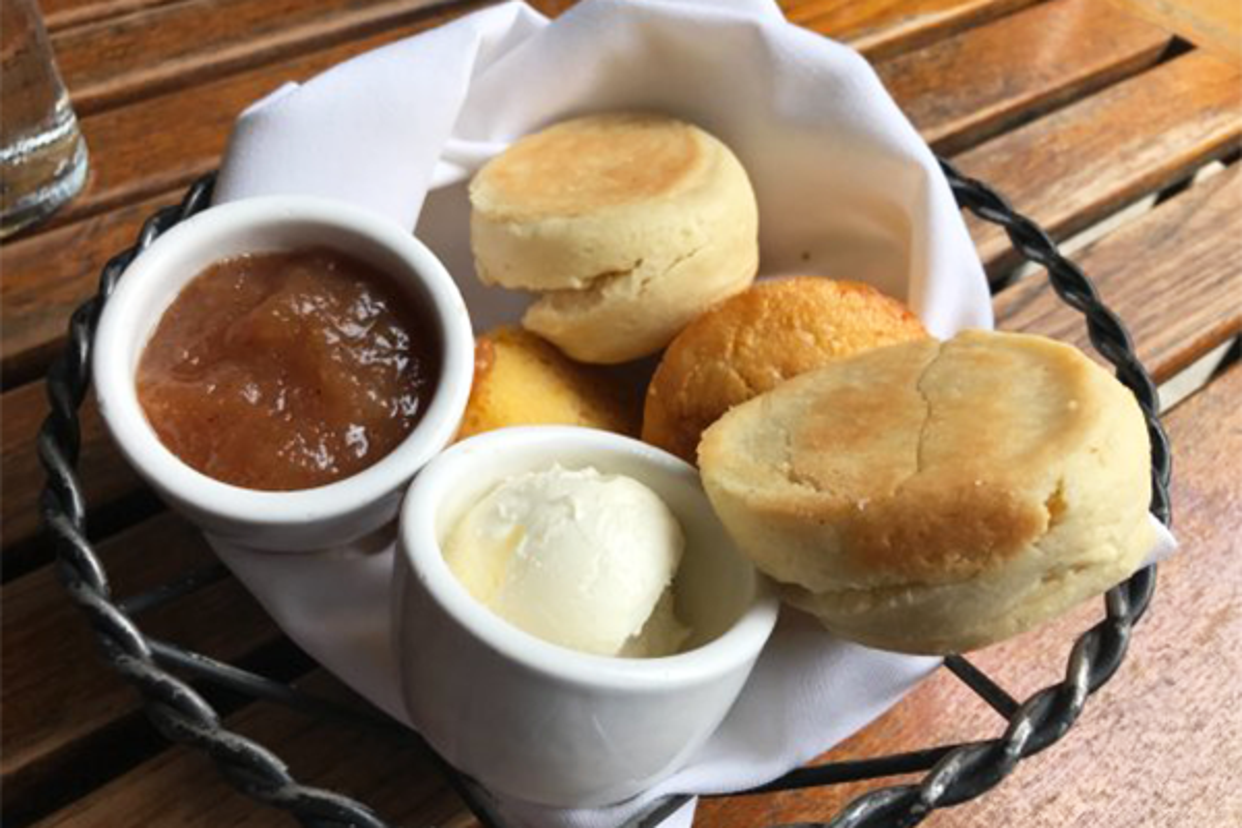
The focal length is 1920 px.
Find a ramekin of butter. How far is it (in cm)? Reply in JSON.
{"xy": [564, 684], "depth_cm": 30.2}
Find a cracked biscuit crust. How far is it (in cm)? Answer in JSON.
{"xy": [936, 489], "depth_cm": 30.9}
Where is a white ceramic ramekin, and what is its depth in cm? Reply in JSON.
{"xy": [280, 234], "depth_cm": 37.1}
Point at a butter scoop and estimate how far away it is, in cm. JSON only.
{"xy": [574, 562], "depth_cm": 32.0}
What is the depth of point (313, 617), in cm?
34.6
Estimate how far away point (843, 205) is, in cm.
41.7
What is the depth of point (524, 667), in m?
0.302
